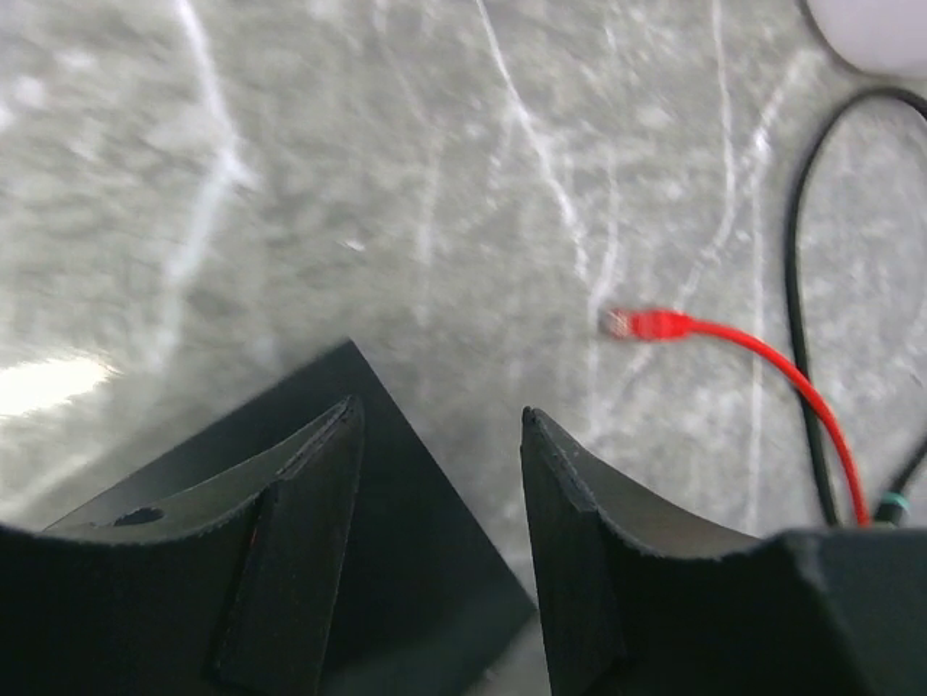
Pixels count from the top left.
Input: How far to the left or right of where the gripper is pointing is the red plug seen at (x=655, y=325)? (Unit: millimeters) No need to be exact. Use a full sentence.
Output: To line the gripper up with the red plug seen at (x=655, y=325), it needs to move 84 millimetres right.
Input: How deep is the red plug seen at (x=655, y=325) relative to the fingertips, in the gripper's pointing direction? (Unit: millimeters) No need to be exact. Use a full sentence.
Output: The axial distance from the jaws to the red plug seen at (x=655, y=325) is 75 millimetres.
